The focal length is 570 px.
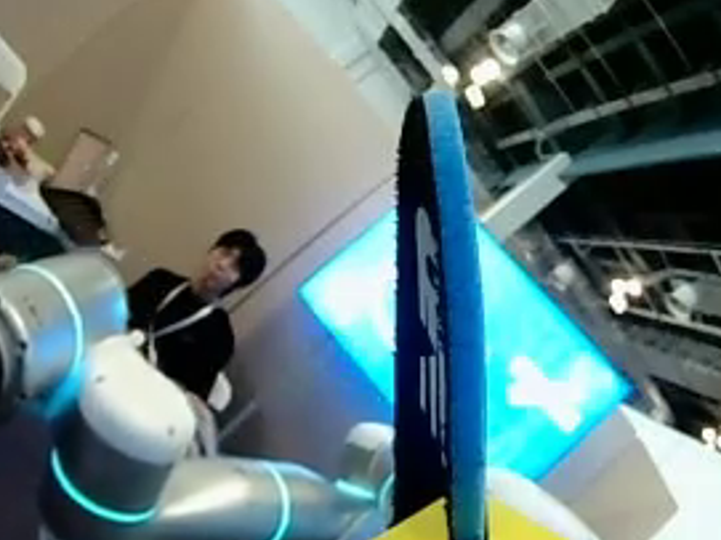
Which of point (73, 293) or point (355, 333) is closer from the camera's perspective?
point (73, 293)

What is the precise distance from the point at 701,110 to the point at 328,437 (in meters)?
4.815

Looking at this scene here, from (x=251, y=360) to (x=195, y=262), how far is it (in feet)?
1.470

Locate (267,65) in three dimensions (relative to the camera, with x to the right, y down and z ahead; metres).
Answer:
(-0.429, -0.873, 2.308)

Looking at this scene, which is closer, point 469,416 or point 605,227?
point 469,416

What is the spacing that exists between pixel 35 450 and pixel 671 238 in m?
6.512

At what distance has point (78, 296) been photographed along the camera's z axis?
0.403 m

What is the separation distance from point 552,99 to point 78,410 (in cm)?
672.3

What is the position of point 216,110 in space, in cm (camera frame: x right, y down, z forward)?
(-62.8, -66.6, 228.1)

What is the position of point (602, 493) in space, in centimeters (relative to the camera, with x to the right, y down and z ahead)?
(106.4, 102.6, 224.3)

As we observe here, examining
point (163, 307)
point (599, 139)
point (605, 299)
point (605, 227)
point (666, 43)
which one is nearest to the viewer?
point (163, 307)

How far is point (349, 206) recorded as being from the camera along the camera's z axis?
223.9 centimetres

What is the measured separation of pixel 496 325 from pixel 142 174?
1557 mm

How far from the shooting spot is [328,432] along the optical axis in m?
2.124

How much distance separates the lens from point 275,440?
2.117 meters

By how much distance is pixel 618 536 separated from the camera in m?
2.328

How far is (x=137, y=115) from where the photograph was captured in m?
2.269

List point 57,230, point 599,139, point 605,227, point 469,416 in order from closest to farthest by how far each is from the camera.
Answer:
point 469,416
point 57,230
point 599,139
point 605,227

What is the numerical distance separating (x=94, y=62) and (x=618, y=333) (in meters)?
7.139

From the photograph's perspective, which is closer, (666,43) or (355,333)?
(355,333)

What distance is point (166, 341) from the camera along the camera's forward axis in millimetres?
1858

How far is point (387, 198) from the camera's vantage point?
224.3 cm

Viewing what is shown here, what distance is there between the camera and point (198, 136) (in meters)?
2.266
